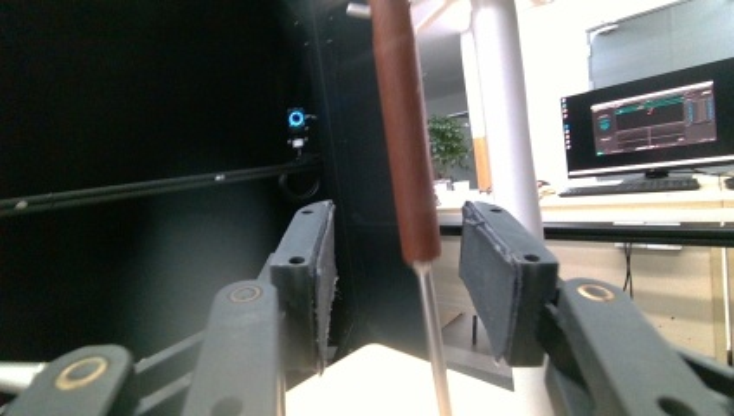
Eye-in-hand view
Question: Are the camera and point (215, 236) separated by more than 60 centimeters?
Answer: Yes.

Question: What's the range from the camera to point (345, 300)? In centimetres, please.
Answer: ~159 centimeters.

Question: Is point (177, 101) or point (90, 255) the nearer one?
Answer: Point (90, 255).

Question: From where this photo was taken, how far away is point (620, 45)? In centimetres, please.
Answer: ~335 centimeters.

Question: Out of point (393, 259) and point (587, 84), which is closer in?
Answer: Point (393, 259).

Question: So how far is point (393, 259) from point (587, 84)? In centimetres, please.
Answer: ~325 centimeters.

